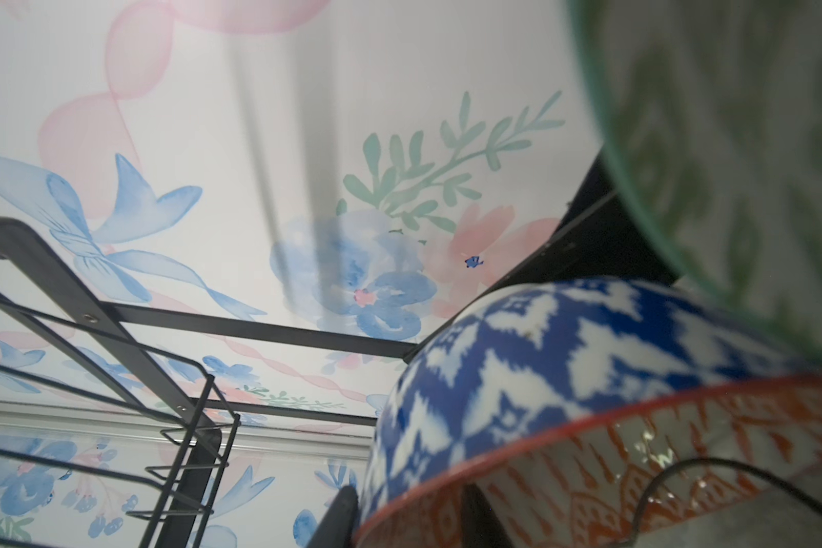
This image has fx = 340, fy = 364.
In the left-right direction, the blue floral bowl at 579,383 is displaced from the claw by 1.1 inches to the right.
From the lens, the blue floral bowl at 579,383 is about 2.1 inches away.
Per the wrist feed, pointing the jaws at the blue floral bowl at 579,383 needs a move up.
